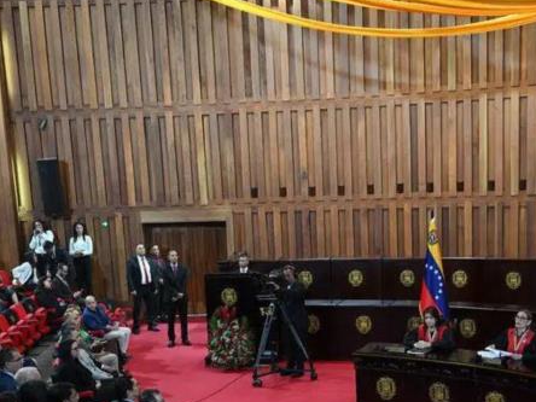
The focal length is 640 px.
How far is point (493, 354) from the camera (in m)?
5.86
